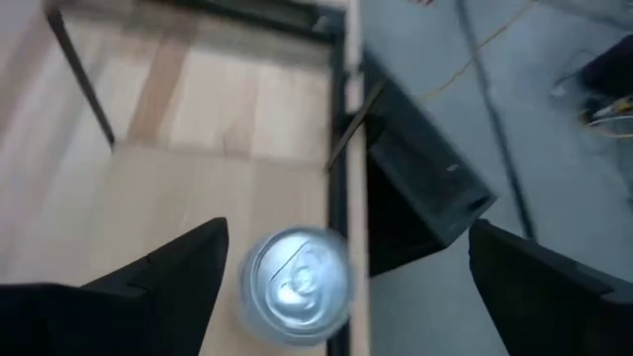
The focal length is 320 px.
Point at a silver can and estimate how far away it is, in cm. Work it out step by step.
Location: (295, 283)
Opposite edges: (240, 286), (352, 286)
Apparent size = 352 - 240 = 112 px
Physical size ≈ 5.7 cm
Depth = focal length * physical size / apparent size = 320 * 5.7 / 112 = 16.3 cm
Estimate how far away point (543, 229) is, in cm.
161.0
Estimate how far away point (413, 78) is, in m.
1.814
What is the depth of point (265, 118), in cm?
39.8
